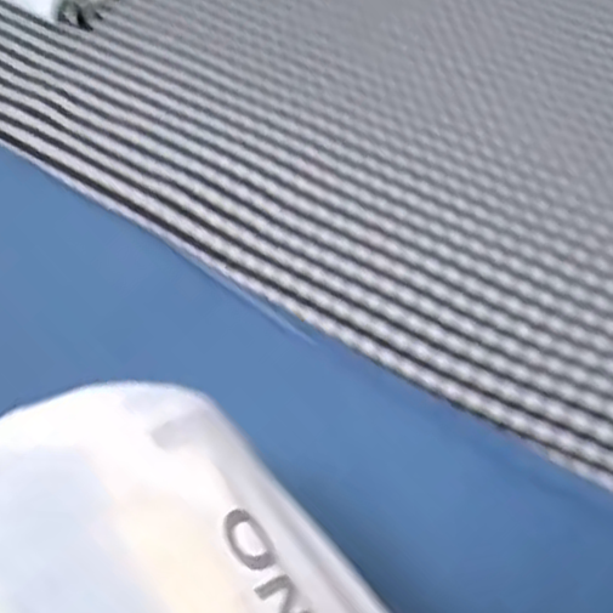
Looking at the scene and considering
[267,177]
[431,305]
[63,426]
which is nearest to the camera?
[63,426]

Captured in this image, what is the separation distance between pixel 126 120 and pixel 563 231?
52.4cm

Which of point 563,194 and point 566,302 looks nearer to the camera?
point 566,302

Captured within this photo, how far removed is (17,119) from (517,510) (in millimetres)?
756

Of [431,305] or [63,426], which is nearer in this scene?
[63,426]

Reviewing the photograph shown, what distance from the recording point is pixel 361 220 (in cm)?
99.8

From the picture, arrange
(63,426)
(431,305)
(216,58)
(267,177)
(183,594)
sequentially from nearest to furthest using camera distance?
(183,594), (63,426), (431,305), (267,177), (216,58)

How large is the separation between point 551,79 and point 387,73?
0.661 feet

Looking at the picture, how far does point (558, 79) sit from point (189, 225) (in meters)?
0.508

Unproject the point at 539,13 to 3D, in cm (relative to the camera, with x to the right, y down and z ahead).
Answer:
(30.2, -37.4, 128.3)

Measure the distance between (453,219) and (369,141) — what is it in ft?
0.510

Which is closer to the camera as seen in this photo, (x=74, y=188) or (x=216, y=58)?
(x=74, y=188)

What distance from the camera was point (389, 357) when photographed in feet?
2.889

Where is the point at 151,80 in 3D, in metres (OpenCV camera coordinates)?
(-0.197, -0.276, 1.161)

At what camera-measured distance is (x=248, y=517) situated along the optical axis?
389mm

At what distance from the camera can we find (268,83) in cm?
115.6

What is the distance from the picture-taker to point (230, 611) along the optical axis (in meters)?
0.367

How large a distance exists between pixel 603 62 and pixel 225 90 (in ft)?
1.556

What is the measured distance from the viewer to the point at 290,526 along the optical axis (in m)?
0.410

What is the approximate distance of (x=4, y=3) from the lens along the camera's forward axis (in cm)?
129.4

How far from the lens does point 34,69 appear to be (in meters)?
1.177

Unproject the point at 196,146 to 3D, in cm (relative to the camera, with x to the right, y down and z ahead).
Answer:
(-13.0, -18.1, 106.7)

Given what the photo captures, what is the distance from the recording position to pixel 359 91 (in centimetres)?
114.9
